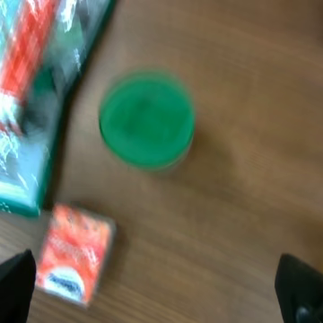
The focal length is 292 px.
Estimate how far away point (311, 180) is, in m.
0.27
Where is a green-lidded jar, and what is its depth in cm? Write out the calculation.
Pixel: (146, 118)
Opposite edges: (99, 119), (195, 119)
Apparent size = 195 − 99 = 96 px
Physical size ≈ 6.4 cm
Distance = focal length × physical size ÷ apparent size = 292 × 6.4 ÷ 96 = 19.5 cm
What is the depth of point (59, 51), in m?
0.26
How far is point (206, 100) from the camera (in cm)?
27.7
